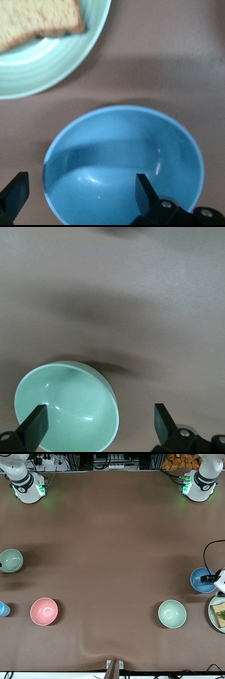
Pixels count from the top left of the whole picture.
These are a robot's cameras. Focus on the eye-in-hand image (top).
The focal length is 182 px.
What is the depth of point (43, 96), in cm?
18.7
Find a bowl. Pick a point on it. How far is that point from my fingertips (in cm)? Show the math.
Where the fingertips would meet: at (82, 183), depth ≈ 16.4 cm
Bowl: at (130, 159), depth ≈ 19.8 cm
Ahead = object depth - fingertip depth = 19.8 - 16.4 = 3.4 cm
Right of the fingertips ≈ 5.0 cm
Down from the fingertips ≈ -1.3 cm
Total distance = √(ahead² + right² + down²) = √(3.4² + 5.0² + (-1.3)²) = 6.2 cm
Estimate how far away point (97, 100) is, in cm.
18.8
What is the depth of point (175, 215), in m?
0.096
